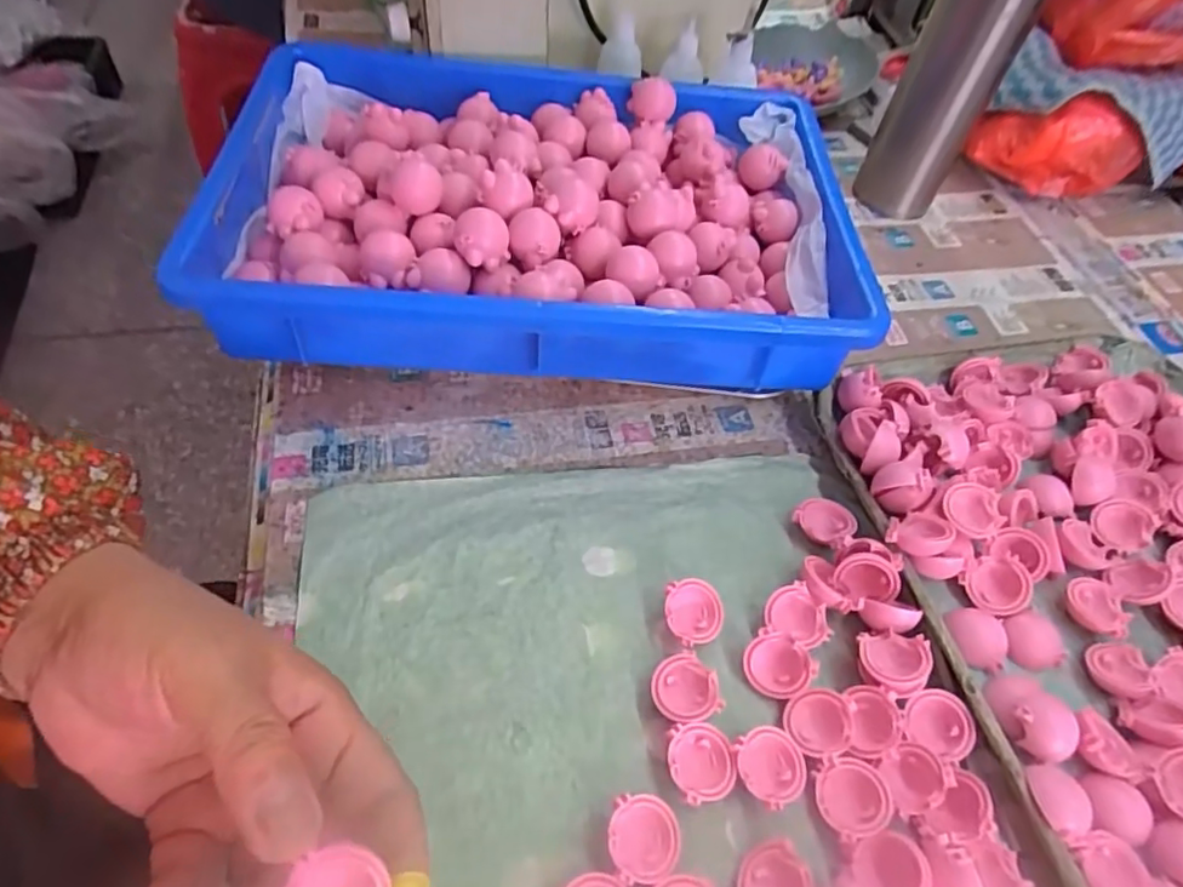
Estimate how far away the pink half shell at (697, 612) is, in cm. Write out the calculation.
Edge pixels: (691, 578), (691, 648)
Real span ≈ 3.3 cm
Span in the image = 648 - 578 = 70 px
Focal length ≈ 700 px
Distance from the camera = focal length × real span / span in the image = 700 × 3.3 / 70 = 33.0 cm
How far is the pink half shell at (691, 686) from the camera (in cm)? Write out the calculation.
Edge pixels: (650, 687), (719, 687)
Real span ≈ 3.1 cm
Span in the image = 719 - 650 = 69 px
Distance from the camera = focal length × real span / span in the image = 700 × 3.1 / 69 = 31.4 cm
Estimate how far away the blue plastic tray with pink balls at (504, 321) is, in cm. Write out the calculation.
Edge pixels: (155, 266), (889, 312)
Real span ≈ 44.9 cm
Span in the image = √((889 - 155)² + (312 - 266)²) = 735 px
Distance from the camera = focal length × real span / span in the image = 700 × 44.9 / 735 = 42.8 cm
